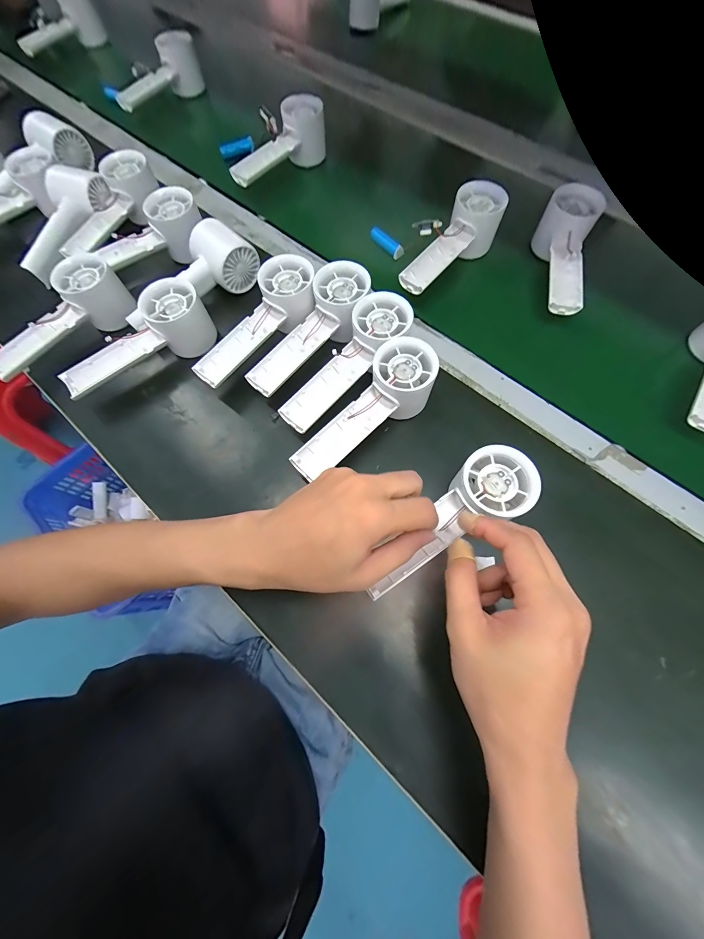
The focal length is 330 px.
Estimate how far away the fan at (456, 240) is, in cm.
37.8
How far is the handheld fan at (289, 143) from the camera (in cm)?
45.0
